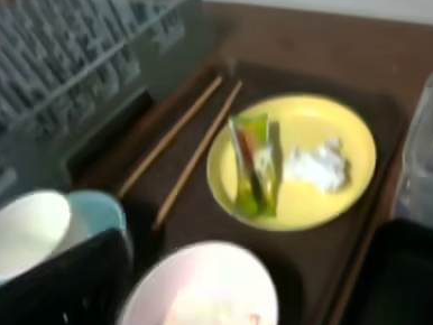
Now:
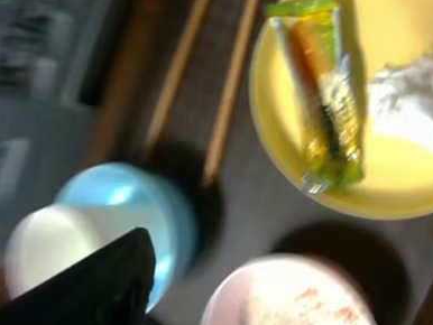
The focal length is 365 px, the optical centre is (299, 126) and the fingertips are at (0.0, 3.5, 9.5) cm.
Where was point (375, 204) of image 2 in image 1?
[282, 224]
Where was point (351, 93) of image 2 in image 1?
[272, 166]
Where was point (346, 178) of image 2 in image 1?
[264, 211]
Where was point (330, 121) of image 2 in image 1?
[257, 178]
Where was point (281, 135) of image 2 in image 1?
[221, 190]
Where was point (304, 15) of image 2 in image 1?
[249, 123]
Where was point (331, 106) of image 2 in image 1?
[259, 170]
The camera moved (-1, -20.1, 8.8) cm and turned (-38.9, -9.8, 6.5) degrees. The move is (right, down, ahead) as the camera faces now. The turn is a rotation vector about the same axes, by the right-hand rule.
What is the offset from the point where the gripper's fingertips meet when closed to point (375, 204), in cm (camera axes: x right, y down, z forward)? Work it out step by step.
In image 1: (282, 224)
Lens distortion: small
Corrected for the turn = (282, 224) rotated by (38.9, 9.8, -6.5) degrees = (345, -38)
Shift in y = -38 - 204 = -242 px
Pixels from centre = -38 - 126 = -164 px
Depth = (focal length * move down - pixels from centre * move ahead) / shift = (365 * (-20.1) - (-164) * 8.8) / (-242) = (-7336.5 - (-1443.2)) / (-242) = -5893.3 / (-242) = 24.4 cm
Right of the camera = (x - centre x) * depth / focal length = (375 - 299) * 24.4 / 365 = 5.1 cm
Down from the camera = (y - centre y) * depth / focal length = (204 - 126) * 24.4 / 365 = 5.2 cm
Offset = (right, down, depth) - fingertips = (5.1, 5.2, 24.4) - (0.0, 3.5, 9.5) = (5.1, 1.7, 14.9) cm
Is that point where the fingertips would close? no
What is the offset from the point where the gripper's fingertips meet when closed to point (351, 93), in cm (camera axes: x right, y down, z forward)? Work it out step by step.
In image 1: (272, 166)
Lens distortion: small
Corrected for the turn = (272, 166) rotated by (38.9, 9.8, -6.5) degrees = (327, -109)
Shift in y = -109 - 93 = -202 px
Pixels from centre = -109 - 126 = -235 px
Depth = (focal length * move down - pixels from centre * move ahead) / shift = (365 * (-20.1) - (-235) * 8.8) / (-202) = (-7336.5 - (-2068)) / (-202) = -5268.5 / (-202) = 26.1 cm
Right of the camera = (x - centre x) * depth / focal length = (351 - 299) * 26.1 / 365 = 3.7 cm
Down from the camera = (y - centre y) * depth / focal length = (93 - 126) * 26.1 / 365 = -2.4 cm
Offset = (right, down, depth) - fingertips = (3.7, -2.4, 26.1) - (0.0, 3.5, 9.5) = (3.7, -5.9, 16.6) cm
Is that point where the fingertips would close? no
